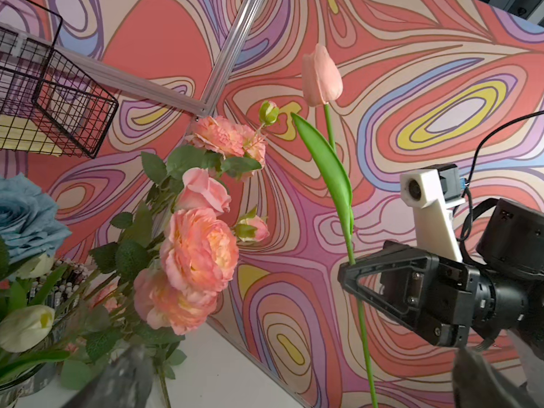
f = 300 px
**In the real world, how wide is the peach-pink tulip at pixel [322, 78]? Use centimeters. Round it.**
Probably around 3 centimeters.

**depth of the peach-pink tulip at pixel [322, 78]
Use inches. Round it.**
Maybe 10 inches.

